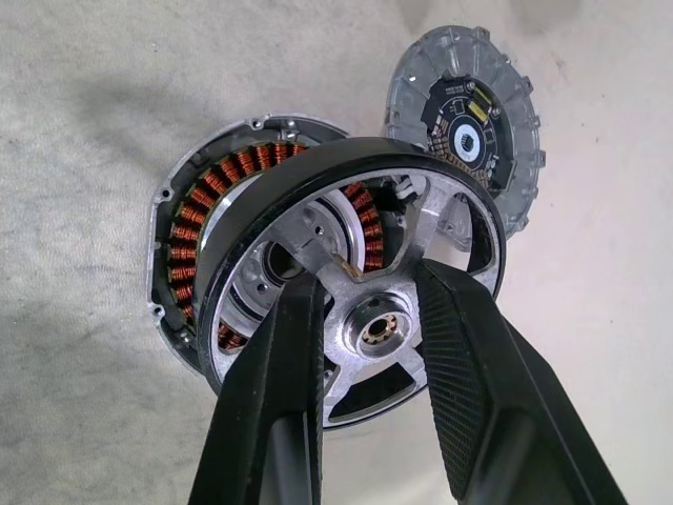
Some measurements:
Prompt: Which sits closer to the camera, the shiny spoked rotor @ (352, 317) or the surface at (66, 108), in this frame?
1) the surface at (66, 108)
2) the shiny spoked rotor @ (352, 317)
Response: 2)

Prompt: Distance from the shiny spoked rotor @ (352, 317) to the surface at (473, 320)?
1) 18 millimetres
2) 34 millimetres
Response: 2)

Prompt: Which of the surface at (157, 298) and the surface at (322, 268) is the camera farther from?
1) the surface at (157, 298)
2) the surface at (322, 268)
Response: 1)

